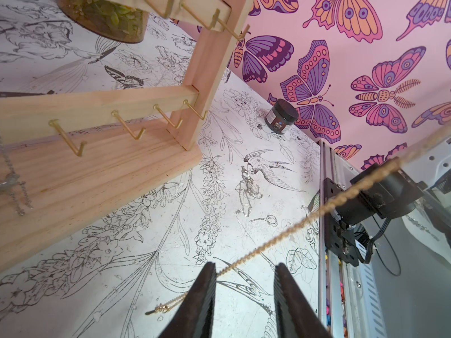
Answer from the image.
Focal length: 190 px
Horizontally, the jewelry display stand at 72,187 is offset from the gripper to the left.
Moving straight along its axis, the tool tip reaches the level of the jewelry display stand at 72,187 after 0.086 m.
